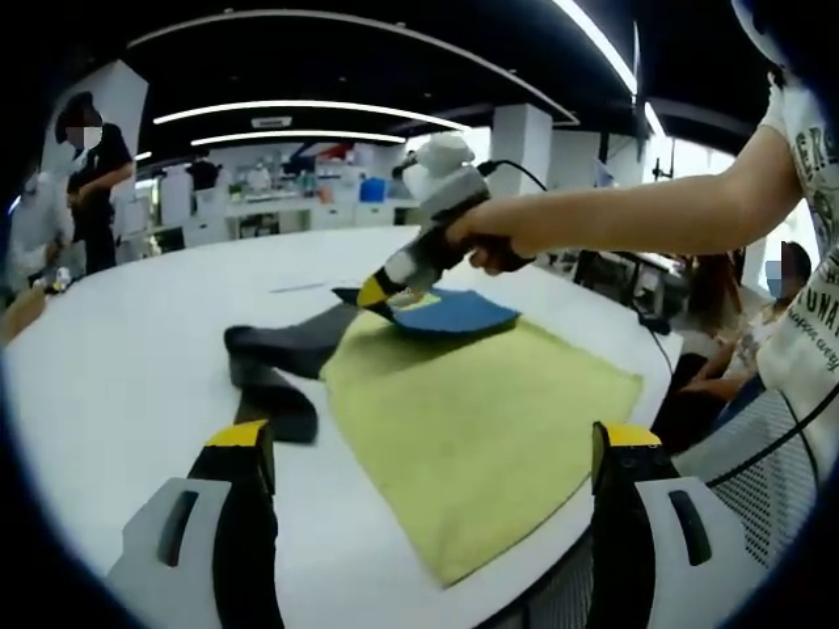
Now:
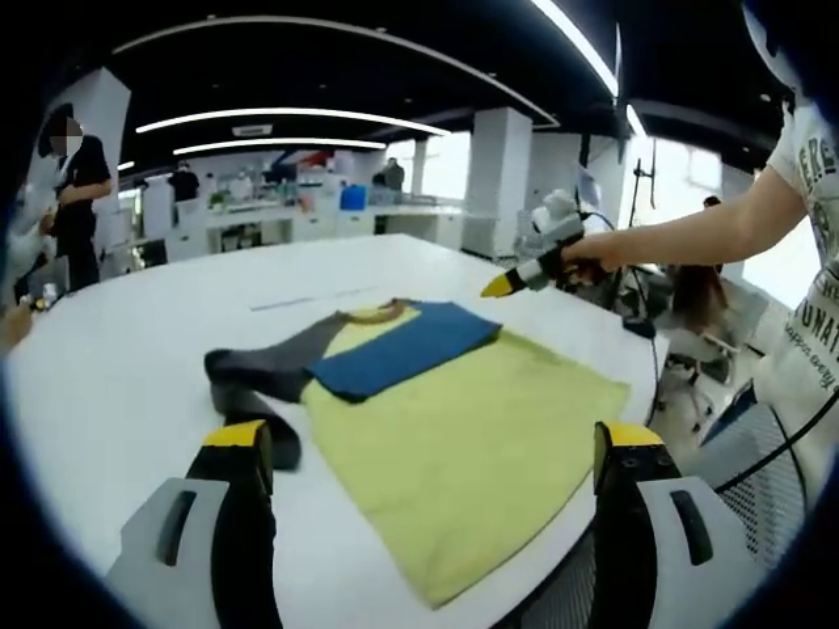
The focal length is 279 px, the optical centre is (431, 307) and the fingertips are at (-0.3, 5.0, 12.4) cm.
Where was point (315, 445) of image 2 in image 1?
[333, 420]
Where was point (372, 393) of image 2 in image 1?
[391, 374]
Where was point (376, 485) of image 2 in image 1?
[391, 463]
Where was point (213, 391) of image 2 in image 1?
[231, 365]
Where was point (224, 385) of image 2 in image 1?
[243, 360]
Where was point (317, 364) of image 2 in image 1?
[337, 344]
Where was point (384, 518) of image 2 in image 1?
[397, 494]
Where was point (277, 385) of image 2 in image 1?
[296, 362]
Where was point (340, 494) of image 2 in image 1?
[355, 469]
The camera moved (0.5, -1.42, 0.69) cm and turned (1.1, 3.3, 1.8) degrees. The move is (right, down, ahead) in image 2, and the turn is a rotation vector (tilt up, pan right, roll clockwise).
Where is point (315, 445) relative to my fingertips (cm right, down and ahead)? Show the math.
Match in image 1: (333, 420)
Lens distortion: too large to triangulate
Depth by eye ≈ 22.4 cm
Right of the camera ≈ -10.9 cm
Down from the camera ≈ 12.9 cm
Offset = (right, down, depth) - fingertips = (-10.9, 12.9, 22.4) - (-0.3, 5.0, 12.4) = (-10.6, 7.9, 10.0) cm
If I closed now, would that point be between the fingertips? no
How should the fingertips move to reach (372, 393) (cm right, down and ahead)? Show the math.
Match in image 1: (391, 374)
Lens distortion: too large to triangulate
Depth by eye ≈ 29.3 cm
Right of the camera ≈ -6.5 cm
Down from the camera ≈ 9.5 cm
Offset = (right, down, depth) - fingertips = (-6.5, 9.5, 29.3) - (-0.3, 5.0, 12.4) = (-6.2, 4.5, 16.9) cm
If I closed now, would that point be between the fingertips? no
